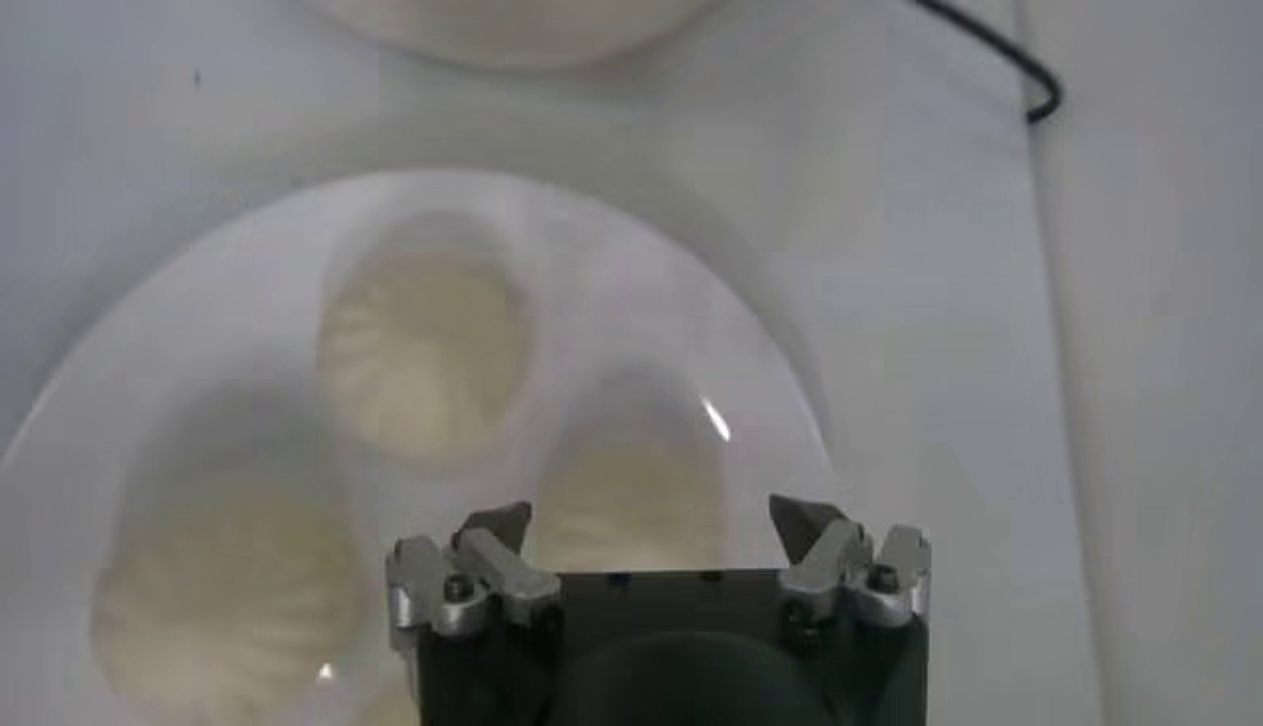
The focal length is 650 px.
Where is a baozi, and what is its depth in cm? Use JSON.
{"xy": [425, 352], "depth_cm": 27.1}
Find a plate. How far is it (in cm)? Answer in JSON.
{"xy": [121, 397], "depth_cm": 23.0}
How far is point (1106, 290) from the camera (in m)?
0.356
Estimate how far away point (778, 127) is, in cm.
34.1
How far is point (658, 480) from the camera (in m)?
0.288
